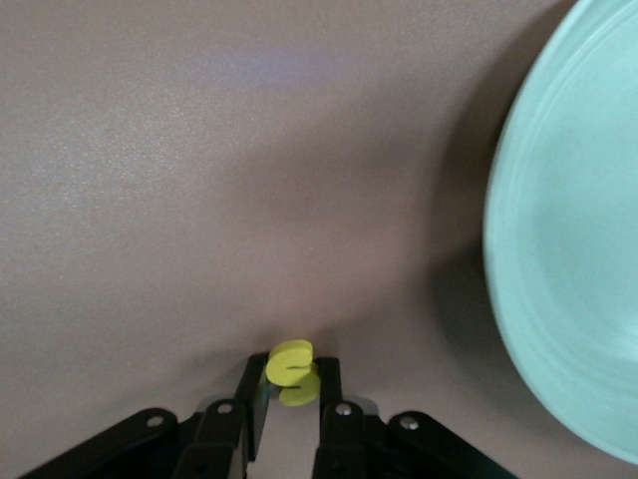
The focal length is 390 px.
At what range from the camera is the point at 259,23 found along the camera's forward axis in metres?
0.129

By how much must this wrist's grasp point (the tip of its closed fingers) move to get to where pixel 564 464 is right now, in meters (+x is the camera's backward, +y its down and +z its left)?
(-0.005, 0.039, -0.118)

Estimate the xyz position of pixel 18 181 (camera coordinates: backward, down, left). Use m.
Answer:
(-0.138, -0.022, 0.109)

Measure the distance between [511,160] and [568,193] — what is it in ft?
0.110

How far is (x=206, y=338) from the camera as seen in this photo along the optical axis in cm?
15.2

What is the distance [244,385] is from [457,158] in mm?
111

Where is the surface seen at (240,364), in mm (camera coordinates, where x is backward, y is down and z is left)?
(-155, 50, 32)

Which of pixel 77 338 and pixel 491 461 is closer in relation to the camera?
pixel 491 461

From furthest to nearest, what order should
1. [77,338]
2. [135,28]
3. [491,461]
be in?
[77,338] → [135,28] → [491,461]

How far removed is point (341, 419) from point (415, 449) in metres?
0.023

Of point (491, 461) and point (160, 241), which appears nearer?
point (491, 461)

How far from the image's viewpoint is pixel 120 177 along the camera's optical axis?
0.454ft

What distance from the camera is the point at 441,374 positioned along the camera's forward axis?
0.158m

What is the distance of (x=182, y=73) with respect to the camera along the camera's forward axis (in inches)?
5.18

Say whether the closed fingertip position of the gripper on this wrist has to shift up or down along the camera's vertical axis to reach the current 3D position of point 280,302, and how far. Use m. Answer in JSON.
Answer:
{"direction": "up", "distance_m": 0.036}

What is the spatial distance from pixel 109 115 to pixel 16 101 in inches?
1.24

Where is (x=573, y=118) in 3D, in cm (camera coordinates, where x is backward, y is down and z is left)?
(-13.4, -4.3, -8.8)

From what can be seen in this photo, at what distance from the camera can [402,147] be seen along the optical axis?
138 millimetres

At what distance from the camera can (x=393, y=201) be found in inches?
5.60

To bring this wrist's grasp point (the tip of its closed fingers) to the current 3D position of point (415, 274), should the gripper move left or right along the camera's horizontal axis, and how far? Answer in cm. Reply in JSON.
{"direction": "right", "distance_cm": 4.7}

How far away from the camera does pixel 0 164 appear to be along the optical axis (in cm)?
13.6

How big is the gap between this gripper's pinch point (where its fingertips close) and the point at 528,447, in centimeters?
10.6

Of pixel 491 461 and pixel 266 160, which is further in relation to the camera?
pixel 266 160

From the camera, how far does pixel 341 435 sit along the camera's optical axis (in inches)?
4.15

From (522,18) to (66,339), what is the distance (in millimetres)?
206

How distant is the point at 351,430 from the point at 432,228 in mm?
76

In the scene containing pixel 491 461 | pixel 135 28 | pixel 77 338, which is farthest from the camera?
pixel 77 338
